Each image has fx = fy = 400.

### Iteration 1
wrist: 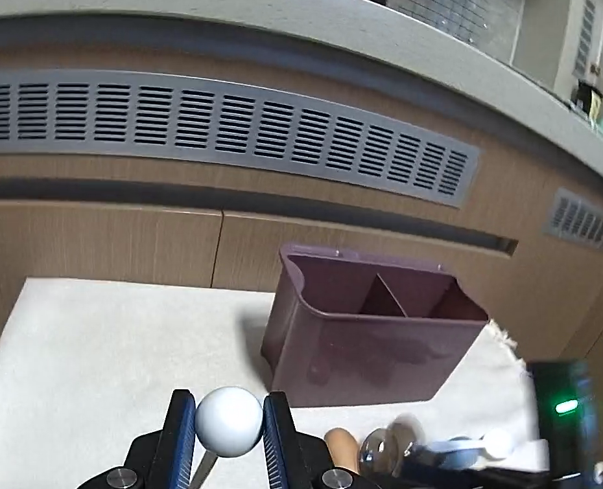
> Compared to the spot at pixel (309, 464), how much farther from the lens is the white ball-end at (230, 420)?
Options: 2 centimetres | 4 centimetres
2 centimetres
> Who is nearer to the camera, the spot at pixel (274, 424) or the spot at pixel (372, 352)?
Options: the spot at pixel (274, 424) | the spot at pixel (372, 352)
the spot at pixel (274, 424)
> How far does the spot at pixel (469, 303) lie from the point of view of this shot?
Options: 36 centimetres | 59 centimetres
36 centimetres
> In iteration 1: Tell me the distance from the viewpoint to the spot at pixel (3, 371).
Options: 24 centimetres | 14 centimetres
24 centimetres

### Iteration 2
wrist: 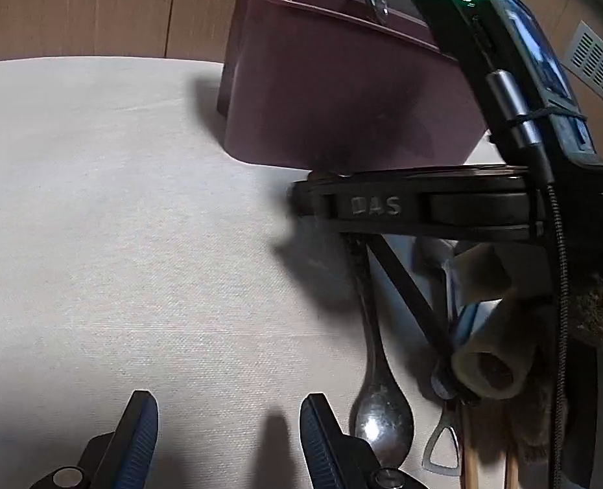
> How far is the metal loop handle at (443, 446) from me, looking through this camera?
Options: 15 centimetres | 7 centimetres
15 centimetres
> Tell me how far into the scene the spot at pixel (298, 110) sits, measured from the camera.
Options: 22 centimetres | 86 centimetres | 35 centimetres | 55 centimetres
22 centimetres
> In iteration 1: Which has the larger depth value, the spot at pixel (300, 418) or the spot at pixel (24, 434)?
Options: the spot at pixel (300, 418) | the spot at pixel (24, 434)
the spot at pixel (300, 418)
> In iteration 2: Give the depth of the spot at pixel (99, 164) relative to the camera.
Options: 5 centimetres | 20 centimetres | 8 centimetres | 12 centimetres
20 centimetres
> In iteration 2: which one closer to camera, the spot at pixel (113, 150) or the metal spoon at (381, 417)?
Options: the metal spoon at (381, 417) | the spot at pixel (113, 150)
the metal spoon at (381, 417)
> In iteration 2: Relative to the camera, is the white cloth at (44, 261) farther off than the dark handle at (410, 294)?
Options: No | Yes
No
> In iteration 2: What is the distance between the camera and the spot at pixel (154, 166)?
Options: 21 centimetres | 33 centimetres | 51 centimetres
21 centimetres
